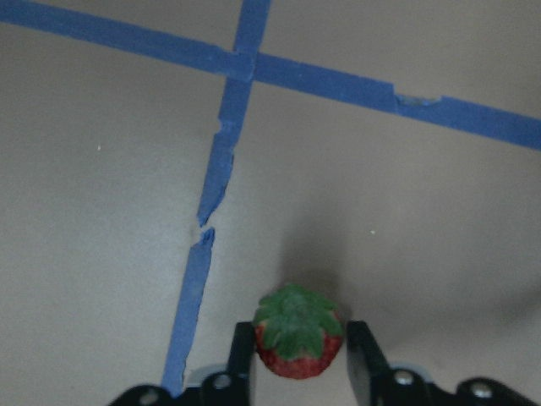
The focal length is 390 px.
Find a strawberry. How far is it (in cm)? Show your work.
Position in the image: (299, 331)
Edges: (254, 315), (337, 351)
Size in pixels = sqrt((337 - 254)^2 + (351 - 315)^2) = 90 px
Physical size: about 3.2 cm
Distance from the camera = focal length * physical size / size in pixels = 390 * 3.2 / 90 = 13.9 cm
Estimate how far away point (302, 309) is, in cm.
14.1
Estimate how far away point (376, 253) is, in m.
0.15
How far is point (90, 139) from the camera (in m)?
0.16
